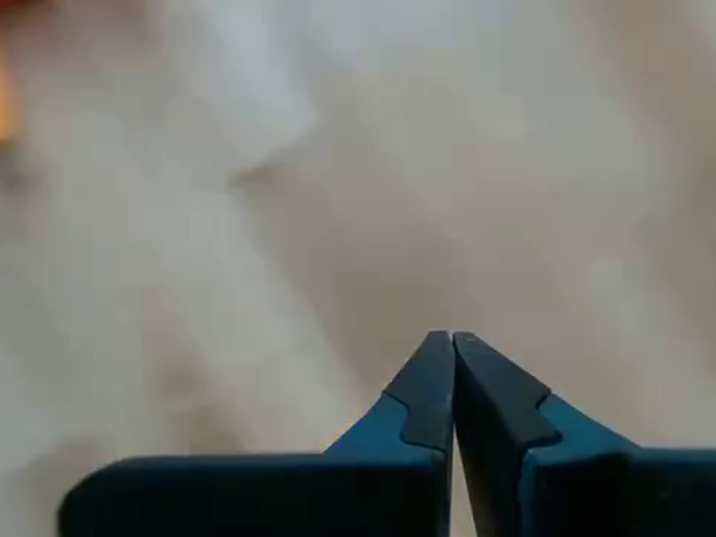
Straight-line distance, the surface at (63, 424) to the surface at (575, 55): 22.3cm.
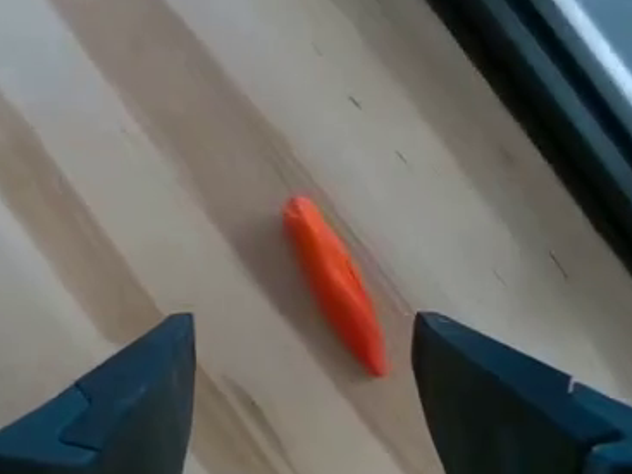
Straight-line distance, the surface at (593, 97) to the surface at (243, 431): 14.1cm.
